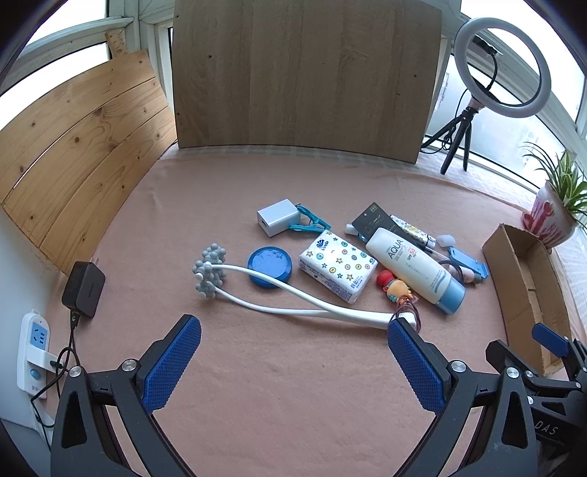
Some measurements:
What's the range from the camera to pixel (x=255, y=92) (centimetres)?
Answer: Pixel (x=255, y=92) sits about 35.9 cm away.
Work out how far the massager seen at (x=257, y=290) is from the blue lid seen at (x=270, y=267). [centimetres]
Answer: 2.9 cm
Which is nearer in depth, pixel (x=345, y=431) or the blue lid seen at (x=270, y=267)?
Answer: Pixel (x=345, y=431), it seems.
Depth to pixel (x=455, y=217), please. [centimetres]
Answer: Estimated at 34.6 cm.
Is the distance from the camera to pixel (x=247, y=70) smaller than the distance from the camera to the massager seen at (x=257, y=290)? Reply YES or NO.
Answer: NO.
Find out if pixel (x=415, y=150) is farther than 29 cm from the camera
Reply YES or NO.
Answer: YES.
